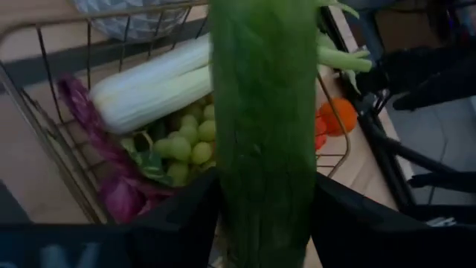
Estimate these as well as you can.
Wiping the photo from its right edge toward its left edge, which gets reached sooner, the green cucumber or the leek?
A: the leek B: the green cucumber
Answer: B: the green cucumber
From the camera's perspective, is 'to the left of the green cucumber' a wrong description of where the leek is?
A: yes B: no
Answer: B: no
